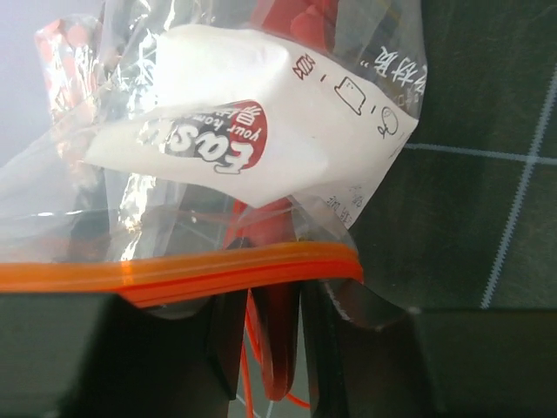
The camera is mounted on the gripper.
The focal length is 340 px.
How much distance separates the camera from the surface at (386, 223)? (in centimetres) I'd estimate 19.9 centimetres.
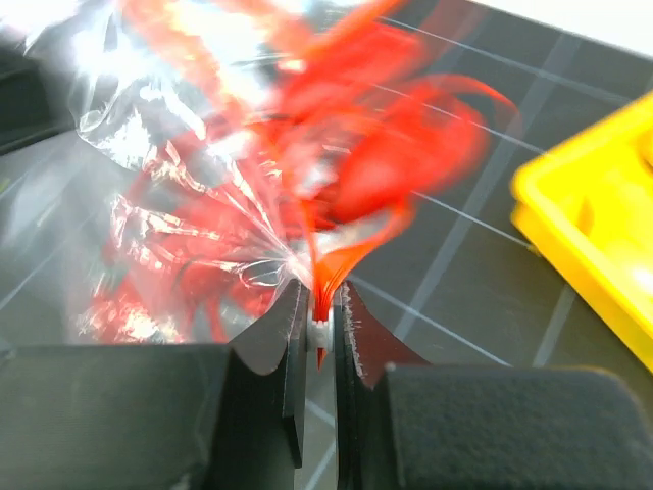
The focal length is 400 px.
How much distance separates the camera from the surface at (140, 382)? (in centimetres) I'd estimate 3.3 centimetres.
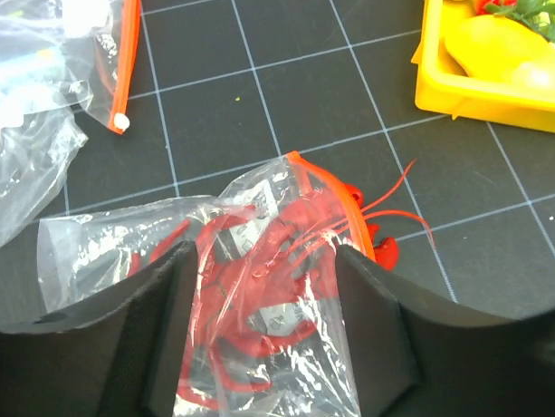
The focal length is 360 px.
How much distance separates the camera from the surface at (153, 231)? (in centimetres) I'd estimate 31.6 centimetres.
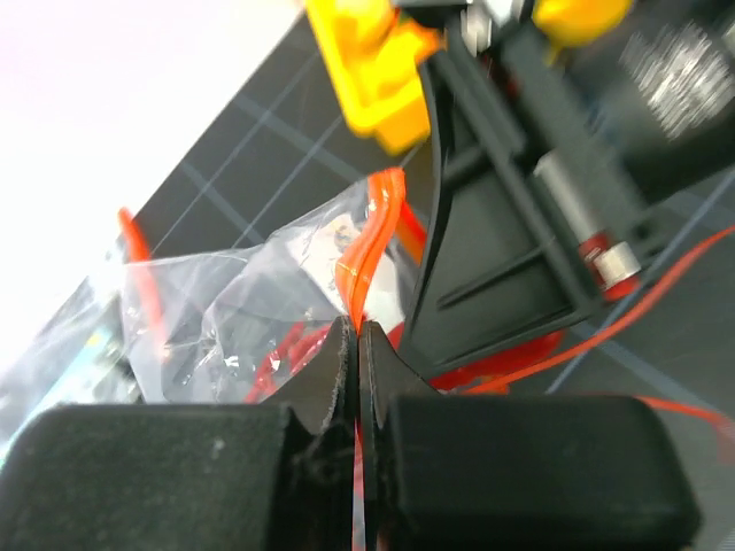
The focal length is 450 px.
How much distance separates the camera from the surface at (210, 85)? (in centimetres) I'd estimate 57.6 centimetres.
